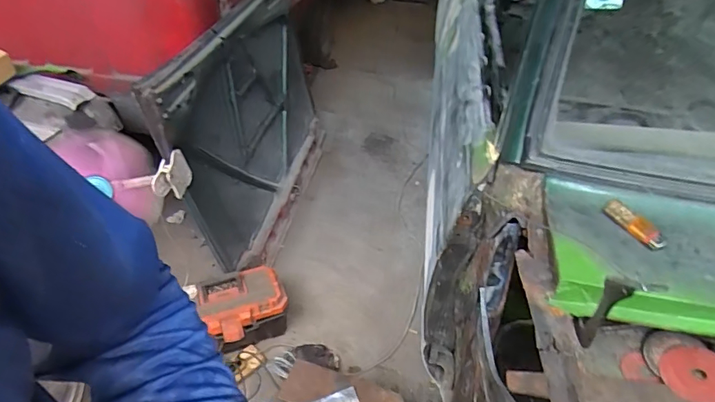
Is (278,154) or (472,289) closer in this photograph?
(472,289)

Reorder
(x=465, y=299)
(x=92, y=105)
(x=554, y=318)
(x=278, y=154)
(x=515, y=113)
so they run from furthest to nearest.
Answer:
1. (x=278, y=154)
2. (x=92, y=105)
3. (x=465, y=299)
4. (x=515, y=113)
5. (x=554, y=318)

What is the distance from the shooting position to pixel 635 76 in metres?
0.658

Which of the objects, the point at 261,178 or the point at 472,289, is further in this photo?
the point at 261,178

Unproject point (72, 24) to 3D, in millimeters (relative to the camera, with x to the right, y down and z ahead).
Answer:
(-942, -579, 1518)

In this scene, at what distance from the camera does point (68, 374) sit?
33.8 cm

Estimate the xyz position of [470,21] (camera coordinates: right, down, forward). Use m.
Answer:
(0.313, -0.497, 1.314)

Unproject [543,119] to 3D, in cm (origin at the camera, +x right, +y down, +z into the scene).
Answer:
(27.3, -11.8, 69.0)

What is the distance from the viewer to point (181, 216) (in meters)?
1.970

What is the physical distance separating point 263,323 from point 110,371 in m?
1.219

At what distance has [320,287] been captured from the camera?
6.130ft

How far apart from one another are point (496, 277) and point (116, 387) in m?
0.556

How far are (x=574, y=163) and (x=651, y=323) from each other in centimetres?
22.8

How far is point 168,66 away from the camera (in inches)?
50.78

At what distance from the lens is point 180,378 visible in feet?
1.090

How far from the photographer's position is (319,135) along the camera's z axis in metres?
2.560

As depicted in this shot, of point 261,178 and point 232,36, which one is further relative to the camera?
point 261,178

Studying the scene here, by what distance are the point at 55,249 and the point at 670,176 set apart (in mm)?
671

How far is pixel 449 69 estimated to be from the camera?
3.939ft

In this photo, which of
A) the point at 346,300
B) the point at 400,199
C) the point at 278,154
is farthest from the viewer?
the point at 400,199

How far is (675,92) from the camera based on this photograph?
2.073 feet

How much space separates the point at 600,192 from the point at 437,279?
31.3cm

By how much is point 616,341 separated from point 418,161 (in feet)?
6.897
